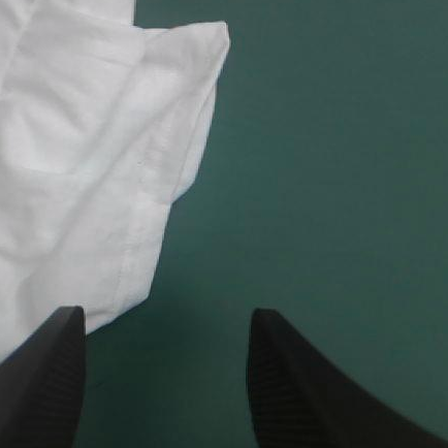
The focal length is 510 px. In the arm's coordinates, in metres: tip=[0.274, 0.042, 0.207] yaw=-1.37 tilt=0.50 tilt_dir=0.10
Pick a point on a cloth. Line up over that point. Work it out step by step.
Cloth: pixel (21, 131)
Going straight down, the gripper lands at: (147, 311)
Offset right in the image ≈ -0.062 m
Offset up in the image ≈ 0.083 m
Image right, in the arm's axes = (cos(yaw), sin(yaw)) = (cos(-1.37), sin(-1.37)) = (0.199, -0.980)
Image up, in the arm's axes = (-sin(yaw), cos(yaw)) = (0.980, 0.199)
Move = offset right * image right + offset up * image up = -0.062 * (0.199, -0.980) + 0.083 * (0.980, 0.199) = (0.069, 0.077) m
Goal = tip + move = (0.274, 0.042) + (0.069, 0.077) = (0.343, 0.119) m
Distance to move = sqrt(0.069^2 + 0.077^2) = 0.103 m
Lined up before the move (within 0.02 m)? 0.103 >= 0.02, so no
